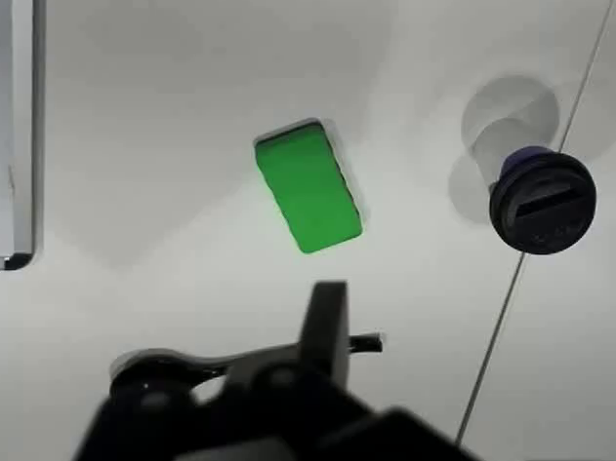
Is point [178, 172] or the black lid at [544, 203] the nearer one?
The black lid at [544, 203]
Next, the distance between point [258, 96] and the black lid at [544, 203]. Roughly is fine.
22 centimetres
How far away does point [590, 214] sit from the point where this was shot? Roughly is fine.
49 centimetres
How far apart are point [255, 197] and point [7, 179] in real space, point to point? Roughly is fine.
18 centimetres
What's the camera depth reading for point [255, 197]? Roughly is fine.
59 centimetres
